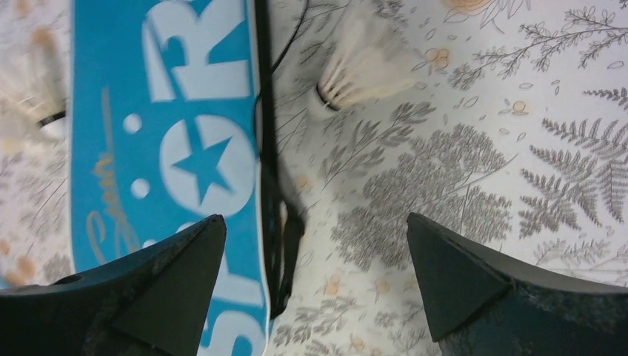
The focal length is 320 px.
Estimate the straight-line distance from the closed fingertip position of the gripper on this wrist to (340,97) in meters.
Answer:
0.11

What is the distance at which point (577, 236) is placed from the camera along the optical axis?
236 millimetres

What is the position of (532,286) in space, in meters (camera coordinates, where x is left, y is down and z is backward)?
(-0.044, 0.022, -0.065)

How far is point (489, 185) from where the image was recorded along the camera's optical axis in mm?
243

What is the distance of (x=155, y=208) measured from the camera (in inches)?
12.39

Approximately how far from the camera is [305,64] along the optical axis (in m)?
0.26

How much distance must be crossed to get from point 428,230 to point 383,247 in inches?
6.37

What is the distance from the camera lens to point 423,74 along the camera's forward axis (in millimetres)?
237

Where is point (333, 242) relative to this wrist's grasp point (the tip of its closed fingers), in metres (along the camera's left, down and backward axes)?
(-0.016, 0.036, -0.138)

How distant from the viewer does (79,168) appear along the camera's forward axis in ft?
1.04

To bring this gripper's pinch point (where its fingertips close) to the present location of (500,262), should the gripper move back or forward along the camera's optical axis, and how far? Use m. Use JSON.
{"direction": "back", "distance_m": 0.062}

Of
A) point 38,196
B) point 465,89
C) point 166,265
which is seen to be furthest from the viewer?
point 38,196

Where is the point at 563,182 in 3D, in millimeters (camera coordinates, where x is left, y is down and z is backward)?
(-179, 0, -230)

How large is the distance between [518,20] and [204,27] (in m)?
0.23

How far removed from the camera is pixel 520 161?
234 millimetres

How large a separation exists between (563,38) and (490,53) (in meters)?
0.04

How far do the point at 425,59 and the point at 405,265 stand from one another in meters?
0.17

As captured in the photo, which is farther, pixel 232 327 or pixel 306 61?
pixel 232 327

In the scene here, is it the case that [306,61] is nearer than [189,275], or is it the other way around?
[189,275]

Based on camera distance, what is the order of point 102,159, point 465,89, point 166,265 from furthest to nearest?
point 102,159 → point 465,89 → point 166,265

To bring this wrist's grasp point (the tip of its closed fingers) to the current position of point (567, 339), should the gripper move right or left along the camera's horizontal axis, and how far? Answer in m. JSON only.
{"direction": "right", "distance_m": 0.045}

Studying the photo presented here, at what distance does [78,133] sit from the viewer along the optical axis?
12.18 inches

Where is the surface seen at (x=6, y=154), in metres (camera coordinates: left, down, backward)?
(0.361, -0.031, -0.368)

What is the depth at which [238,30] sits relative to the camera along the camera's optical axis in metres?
0.25

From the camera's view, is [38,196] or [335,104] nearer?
[335,104]

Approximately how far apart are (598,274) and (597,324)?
0.26 meters

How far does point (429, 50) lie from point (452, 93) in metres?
0.04
